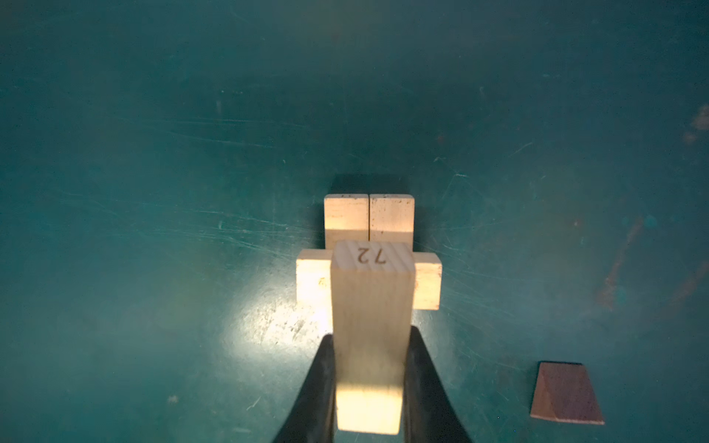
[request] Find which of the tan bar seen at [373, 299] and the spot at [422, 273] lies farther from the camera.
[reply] The spot at [422, 273].
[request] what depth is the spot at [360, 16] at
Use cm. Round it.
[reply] About 13 cm.
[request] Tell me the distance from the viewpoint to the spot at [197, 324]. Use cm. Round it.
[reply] About 17 cm.
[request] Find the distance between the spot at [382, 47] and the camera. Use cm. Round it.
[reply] About 13 cm.
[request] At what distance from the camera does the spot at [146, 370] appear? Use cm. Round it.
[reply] About 17 cm.
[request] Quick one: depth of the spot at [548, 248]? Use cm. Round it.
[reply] About 15 cm.
